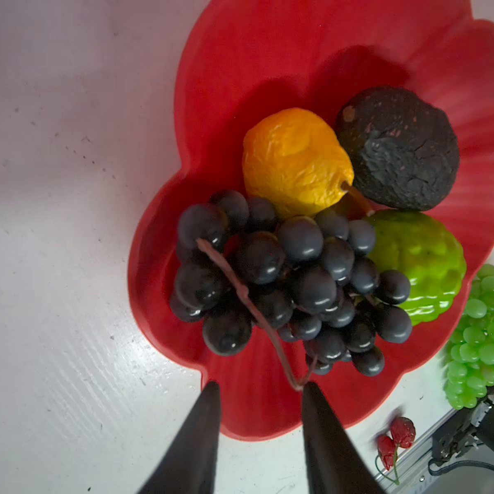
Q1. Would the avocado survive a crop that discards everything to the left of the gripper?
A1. yes

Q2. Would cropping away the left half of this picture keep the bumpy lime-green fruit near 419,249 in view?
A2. yes

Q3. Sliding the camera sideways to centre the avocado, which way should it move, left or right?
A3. right

